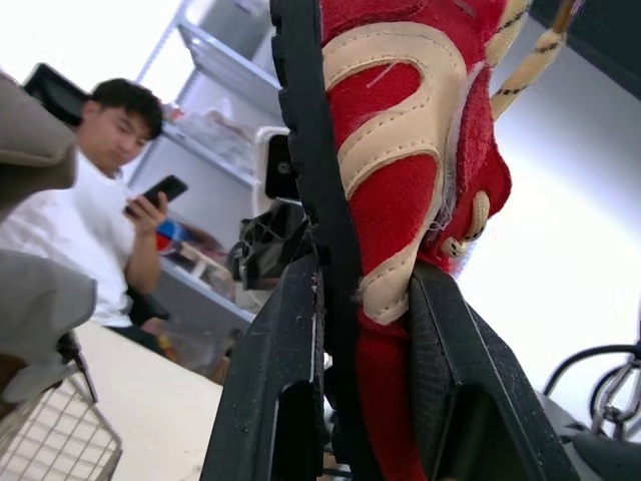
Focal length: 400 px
How much farther away does the spot at pixel (607,453) sit than the spot at pixel (453,349) in cm?
15.0 cm.
does the spot at pixel (413,197) sit further than 6 cm away from the lens
Yep.
which is deeper the spot at pixel (313,199) or the spot at pixel (12,262)
The spot at pixel (12,262).
